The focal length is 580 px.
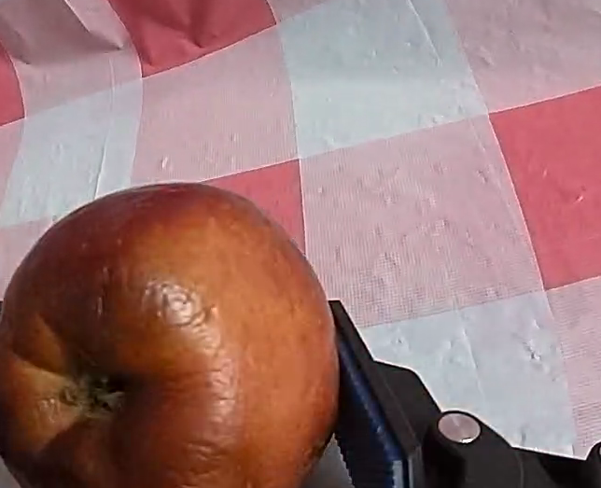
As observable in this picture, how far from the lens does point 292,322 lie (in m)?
0.089

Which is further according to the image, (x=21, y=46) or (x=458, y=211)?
(x=21, y=46)

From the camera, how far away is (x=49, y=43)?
20.3cm

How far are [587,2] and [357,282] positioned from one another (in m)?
0.112

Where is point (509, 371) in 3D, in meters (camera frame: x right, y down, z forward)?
(0.047, 0.029, 0.121)

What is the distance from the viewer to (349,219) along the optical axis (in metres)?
0.153

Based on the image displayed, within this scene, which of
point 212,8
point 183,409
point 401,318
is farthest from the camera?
point 212,8

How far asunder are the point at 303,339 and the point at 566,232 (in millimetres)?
80

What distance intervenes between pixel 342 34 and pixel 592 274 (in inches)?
4.34

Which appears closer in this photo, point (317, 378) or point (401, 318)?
point (317, 378)

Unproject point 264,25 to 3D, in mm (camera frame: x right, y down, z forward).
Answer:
(-11, -77, 195)

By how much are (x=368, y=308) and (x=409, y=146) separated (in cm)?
4.9

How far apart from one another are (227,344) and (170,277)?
1.2 cm

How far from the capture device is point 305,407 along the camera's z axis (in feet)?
0.289

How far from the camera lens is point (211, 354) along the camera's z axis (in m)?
0.079

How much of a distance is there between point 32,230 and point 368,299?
0.391ft

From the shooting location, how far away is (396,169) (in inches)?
6.17

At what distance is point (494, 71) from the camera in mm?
162

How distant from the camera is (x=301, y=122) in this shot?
17.4 cm

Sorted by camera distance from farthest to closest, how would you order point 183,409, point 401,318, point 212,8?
1. point 212,8
2. point 401,318
3. point 183,409

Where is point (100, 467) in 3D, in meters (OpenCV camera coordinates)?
(-0.028, 0.034, 0.077)

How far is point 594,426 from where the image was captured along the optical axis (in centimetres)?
10.8

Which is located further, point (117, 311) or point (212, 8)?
point (212, 8)
